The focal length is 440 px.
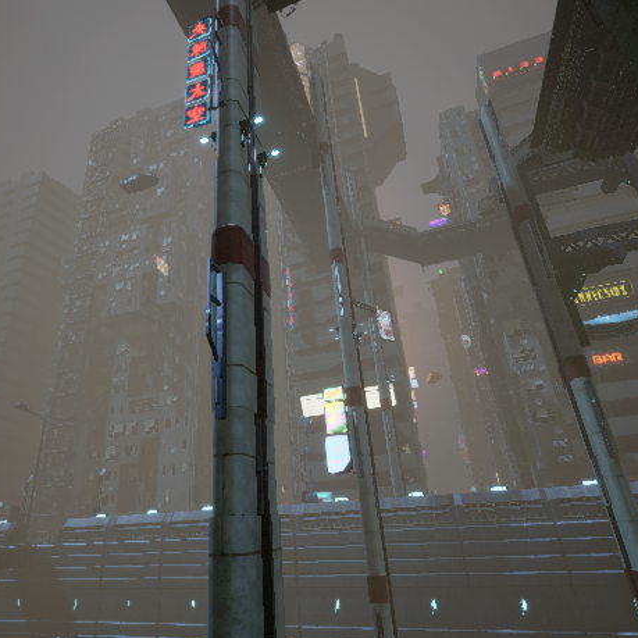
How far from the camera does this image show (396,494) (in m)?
36.3

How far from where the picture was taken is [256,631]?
7.73 meters

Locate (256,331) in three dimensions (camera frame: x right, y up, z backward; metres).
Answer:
(-1.55, -0.30, -10.59)

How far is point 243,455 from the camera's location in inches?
343

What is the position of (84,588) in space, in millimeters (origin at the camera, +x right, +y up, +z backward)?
(-20705, -23651, -36931)

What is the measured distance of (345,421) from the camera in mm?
24676

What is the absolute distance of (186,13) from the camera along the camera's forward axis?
87.3ft

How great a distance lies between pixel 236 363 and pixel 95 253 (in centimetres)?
7008

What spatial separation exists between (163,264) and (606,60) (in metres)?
57.0

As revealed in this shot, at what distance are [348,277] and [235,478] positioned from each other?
21.1 meters

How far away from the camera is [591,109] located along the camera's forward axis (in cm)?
2080

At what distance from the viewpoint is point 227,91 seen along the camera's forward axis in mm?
12865

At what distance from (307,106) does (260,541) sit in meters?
33.4

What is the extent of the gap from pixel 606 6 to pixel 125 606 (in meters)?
46.2

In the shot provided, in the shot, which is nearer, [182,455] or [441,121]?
[182,455]

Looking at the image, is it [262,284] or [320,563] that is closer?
[262,284]

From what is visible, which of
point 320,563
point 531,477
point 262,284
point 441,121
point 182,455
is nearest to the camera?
point 262,284

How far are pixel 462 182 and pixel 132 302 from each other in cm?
4710

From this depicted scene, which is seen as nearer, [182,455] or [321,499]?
[321,499]

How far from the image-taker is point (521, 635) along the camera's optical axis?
29.0 m

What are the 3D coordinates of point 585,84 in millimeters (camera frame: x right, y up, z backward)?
(11348, 10142, -20574)

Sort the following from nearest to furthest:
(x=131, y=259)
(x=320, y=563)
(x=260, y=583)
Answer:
(x=260, y=583)
(x=320, y=563)
(x=131, y=259)

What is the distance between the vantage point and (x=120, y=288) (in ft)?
213
